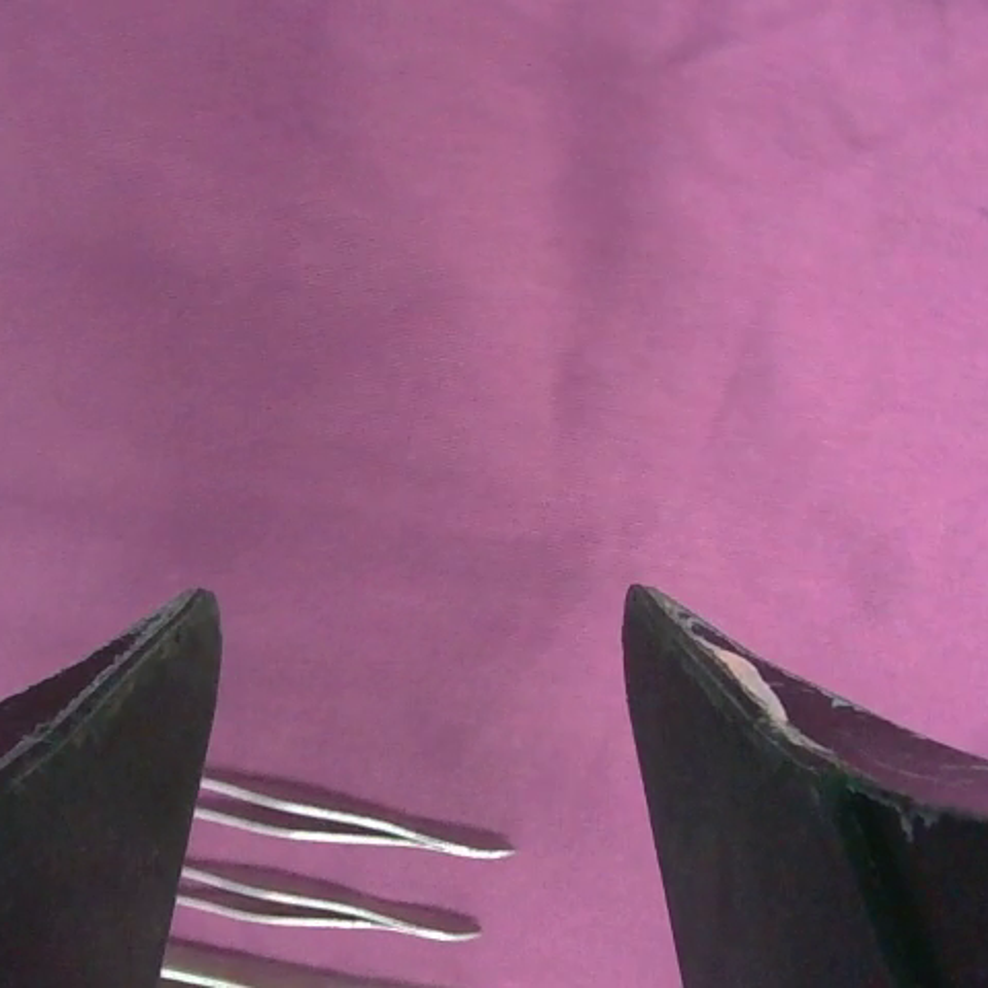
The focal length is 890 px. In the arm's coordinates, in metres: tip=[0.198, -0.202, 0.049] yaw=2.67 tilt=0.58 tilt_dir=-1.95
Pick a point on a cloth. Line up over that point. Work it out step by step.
Cloth: at (406, 320)
Where the gripper would land: (431, 530)
Gap right in the picture ~ -0.005 m
Gap up in the picture ~ 0.043 m
Picture right, in the arm's axes = (cos(yaw), sin(yaw)) = (cos(2.67), sin(2.67)) = (-0.891, 0.454)
Picture up, in the arm's axes = (-sin(yaw), cos(yaw)) = (-0.454, -0.891)
Move = gap right * picture right + gap up * picture up = -0.005 * (-0.891, 0.454) + 0.043 * (-0.454, -0.891) = (-0.015, -0.041) m
Target = tip + move = (0.198, -0.202) + (-0.015, -0.041) = (0.183, -0.243) m
Distance to move = sqrt((-0.015)**2 + (-0.041)**2) = 0.044 m
Lined up before the move (within 0.02 m)? 0.044 >= 0.02, so no
